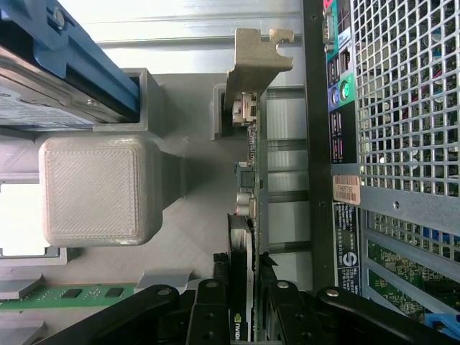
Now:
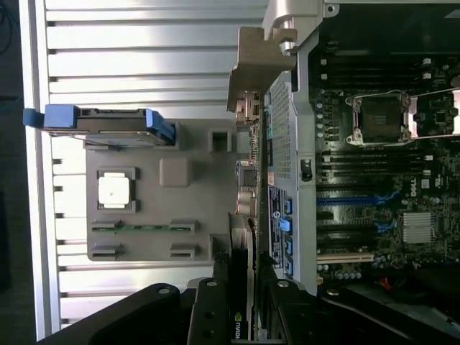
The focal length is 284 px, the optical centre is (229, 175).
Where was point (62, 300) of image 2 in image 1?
out of view
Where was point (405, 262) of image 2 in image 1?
out of view
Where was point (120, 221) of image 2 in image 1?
[41, 279]
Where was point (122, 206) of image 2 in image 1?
[40, 252]
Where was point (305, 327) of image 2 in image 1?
on the gripper
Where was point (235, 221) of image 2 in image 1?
on the gripper
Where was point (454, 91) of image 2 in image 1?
out of view
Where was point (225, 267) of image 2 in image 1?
on the gripper
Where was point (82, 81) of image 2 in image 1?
out of view
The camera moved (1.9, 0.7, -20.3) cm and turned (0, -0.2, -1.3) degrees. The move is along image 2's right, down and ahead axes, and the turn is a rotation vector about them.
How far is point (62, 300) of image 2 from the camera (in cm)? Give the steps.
Same point in image 1: out of view, so can't triangulate
Estimated depth: about 42.1 cm
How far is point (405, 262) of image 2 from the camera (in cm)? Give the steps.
Same point in image 1: out of view, so can't triangulate
Estimated depth: about 41.5 cm
